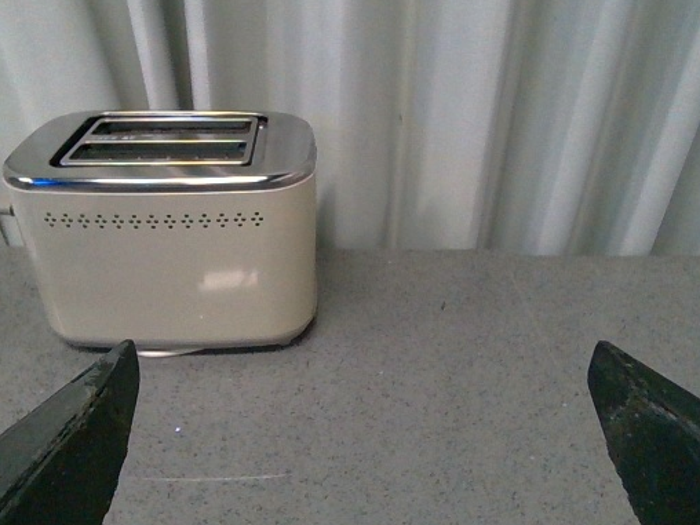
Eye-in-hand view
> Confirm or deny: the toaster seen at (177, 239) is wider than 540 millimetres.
no
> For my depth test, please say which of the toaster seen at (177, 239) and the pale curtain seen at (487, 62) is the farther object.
pale curtain
